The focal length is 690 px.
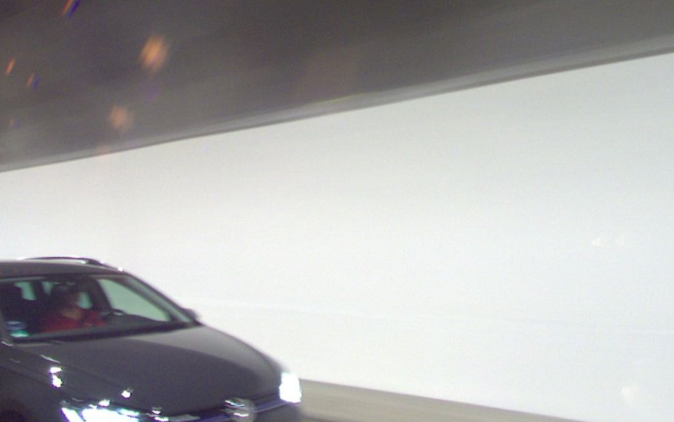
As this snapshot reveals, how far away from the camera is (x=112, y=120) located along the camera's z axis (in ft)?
33.3

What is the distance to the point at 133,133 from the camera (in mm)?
9935

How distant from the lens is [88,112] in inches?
408

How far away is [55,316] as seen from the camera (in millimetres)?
5969

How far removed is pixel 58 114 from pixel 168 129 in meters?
2.50

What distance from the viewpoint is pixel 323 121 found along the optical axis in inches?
310

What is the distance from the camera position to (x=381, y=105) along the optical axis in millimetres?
7364

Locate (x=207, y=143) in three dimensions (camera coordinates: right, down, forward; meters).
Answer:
(-1.74, -0.87, 9.12)

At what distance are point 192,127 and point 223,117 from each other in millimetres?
653

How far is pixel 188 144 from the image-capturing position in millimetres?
9323

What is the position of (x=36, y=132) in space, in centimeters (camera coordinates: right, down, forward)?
(-512, -129, 1146)

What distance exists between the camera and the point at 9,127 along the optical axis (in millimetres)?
11735

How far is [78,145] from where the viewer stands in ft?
35.5

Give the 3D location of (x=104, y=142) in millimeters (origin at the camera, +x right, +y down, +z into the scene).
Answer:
(-3586, -1021, 10428)
